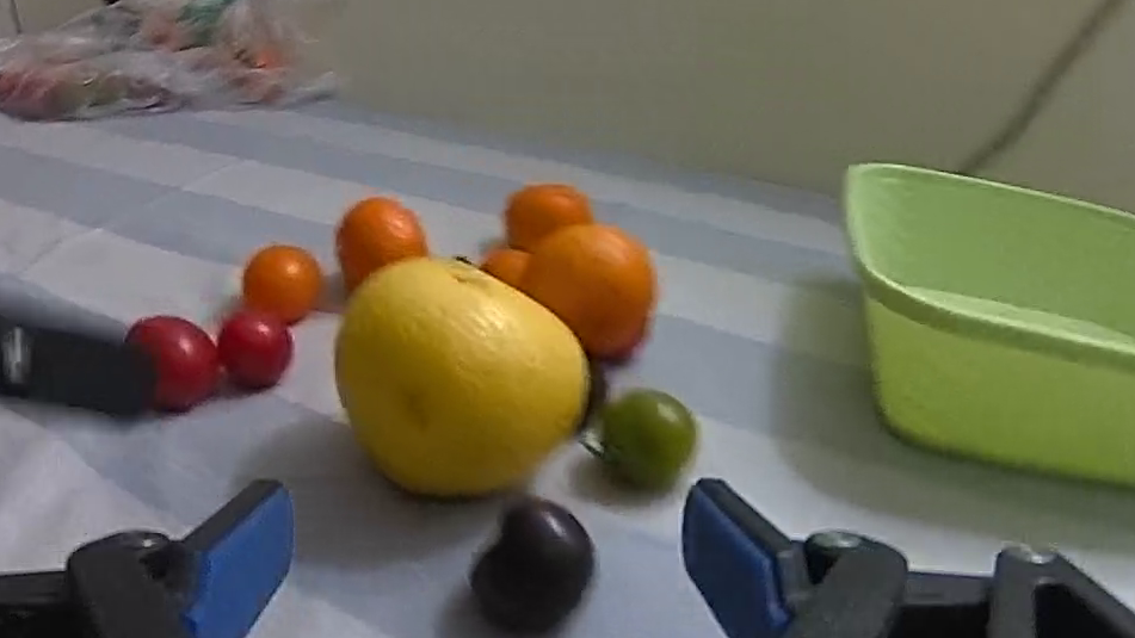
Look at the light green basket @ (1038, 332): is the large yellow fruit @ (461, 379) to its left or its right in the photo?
left

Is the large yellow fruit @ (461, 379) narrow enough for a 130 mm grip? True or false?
true

